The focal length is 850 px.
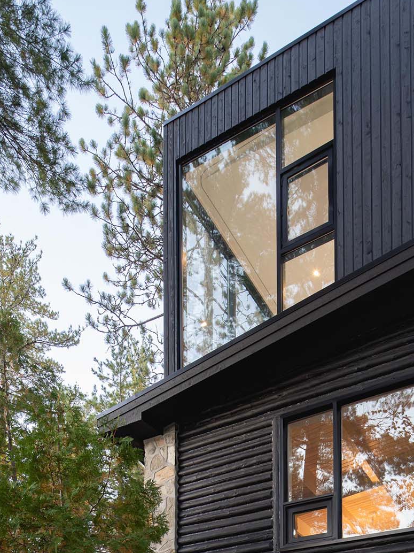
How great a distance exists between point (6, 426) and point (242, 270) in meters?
5.04

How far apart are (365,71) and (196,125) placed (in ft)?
8.60

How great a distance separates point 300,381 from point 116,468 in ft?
7.11

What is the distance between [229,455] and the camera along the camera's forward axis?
28.7 ft

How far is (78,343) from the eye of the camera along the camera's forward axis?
776 inches

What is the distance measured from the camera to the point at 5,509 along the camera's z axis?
6017 mm

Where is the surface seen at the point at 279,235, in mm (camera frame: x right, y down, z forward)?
(750, -425, 8793)

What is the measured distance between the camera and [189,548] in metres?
8.99

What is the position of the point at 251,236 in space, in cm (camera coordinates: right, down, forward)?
(49, -44, 917)

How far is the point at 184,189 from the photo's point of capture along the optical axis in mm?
10272

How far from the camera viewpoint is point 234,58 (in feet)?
57.4

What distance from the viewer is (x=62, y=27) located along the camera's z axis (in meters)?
6.76

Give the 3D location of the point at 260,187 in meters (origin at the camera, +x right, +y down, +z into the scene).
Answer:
(0.59, -0.96, 9.19)

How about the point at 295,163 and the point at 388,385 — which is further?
the point at 295,163

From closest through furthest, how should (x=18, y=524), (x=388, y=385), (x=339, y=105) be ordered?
(x=18, y=524) < (x=388, y=385) < (x=339, y=105)

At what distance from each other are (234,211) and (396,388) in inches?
126

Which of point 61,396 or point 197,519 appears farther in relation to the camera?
point 197,519

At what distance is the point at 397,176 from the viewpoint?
299 inches

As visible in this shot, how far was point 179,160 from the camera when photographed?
10.3 meters

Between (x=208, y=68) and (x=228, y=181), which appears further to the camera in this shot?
(x=208, y=68)

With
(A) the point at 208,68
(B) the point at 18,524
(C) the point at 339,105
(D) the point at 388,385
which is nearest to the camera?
(B) the point at 18,524

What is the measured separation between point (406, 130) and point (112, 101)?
452 inches

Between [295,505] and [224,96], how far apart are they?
189 inches
